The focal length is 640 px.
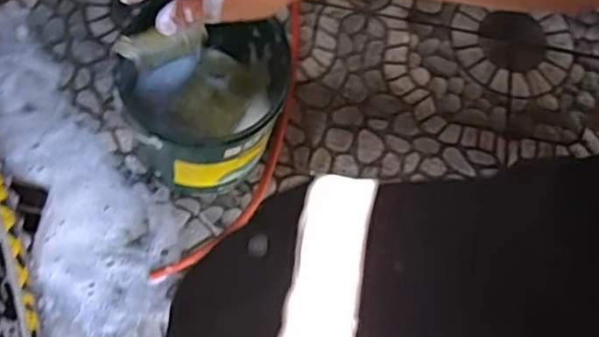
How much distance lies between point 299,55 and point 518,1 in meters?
0.413

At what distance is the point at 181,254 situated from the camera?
0.740 meters

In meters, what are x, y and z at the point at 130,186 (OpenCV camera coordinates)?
(-0.203, 0.022, 0.755)

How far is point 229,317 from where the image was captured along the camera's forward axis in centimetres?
44.2

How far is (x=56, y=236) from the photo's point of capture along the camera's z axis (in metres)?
0.718

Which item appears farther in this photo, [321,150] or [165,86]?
[321,150]

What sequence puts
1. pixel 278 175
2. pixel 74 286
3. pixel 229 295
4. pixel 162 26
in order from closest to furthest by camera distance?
pixel 229 295 → pixel 162 26 → pixel 74 286 → pixel 278 175

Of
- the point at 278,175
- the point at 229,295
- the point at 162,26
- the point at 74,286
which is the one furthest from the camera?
the point at 278,175

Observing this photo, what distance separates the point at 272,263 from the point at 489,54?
0.544m

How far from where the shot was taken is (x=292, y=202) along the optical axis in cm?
50.2

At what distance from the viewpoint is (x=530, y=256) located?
0.437 m

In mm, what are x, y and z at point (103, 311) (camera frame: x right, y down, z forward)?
(-219, 160, 704)

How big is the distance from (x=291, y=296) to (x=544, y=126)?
55.1 centimetres

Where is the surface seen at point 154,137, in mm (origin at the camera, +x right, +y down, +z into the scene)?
(-137, -29, 594)

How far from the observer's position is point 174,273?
0.722 metres

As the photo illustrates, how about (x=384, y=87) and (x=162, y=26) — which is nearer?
(x=162, y=26)

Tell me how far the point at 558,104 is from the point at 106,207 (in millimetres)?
589

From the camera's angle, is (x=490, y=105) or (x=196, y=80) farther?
(x=490, y=105)

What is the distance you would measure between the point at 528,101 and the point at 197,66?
0.436 meters

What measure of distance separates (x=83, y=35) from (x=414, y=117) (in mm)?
440

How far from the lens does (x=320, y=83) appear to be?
836 mm

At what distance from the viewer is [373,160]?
0.815m

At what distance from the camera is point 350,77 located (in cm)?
84.6
